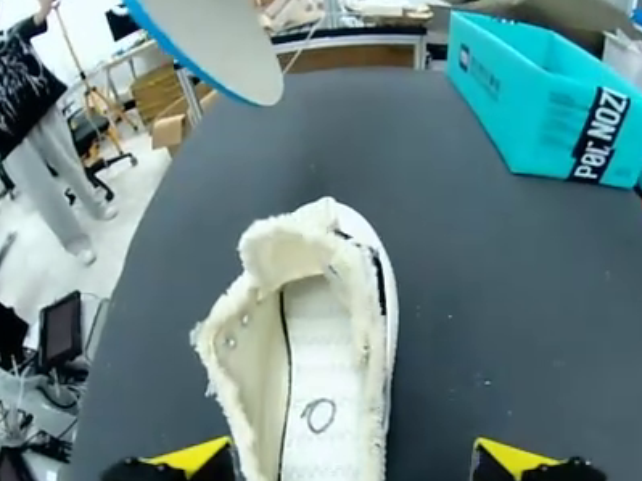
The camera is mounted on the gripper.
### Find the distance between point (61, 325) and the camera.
84.2 centimetres

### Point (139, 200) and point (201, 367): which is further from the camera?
point (139, 200)

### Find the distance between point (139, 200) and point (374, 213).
189.8 centimetres

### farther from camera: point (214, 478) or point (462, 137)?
point (462, 137)

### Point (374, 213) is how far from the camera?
34.1 centimetres

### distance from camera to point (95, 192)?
179.5 centimetres

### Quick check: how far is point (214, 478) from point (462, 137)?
47.3 centimetres

